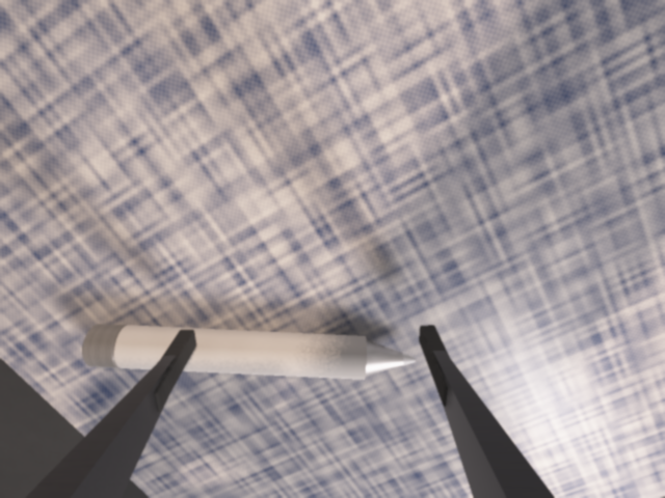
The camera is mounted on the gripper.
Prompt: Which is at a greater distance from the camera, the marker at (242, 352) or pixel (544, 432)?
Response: pixel (544, 432)

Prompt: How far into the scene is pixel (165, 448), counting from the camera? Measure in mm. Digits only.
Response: 193

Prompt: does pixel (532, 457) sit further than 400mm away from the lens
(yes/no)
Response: No

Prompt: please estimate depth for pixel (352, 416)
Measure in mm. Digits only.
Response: 184

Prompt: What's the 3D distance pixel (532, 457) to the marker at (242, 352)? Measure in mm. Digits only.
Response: 150

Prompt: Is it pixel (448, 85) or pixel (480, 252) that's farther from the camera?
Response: pixel (480, 252)

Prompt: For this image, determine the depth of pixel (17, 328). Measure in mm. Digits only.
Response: 168

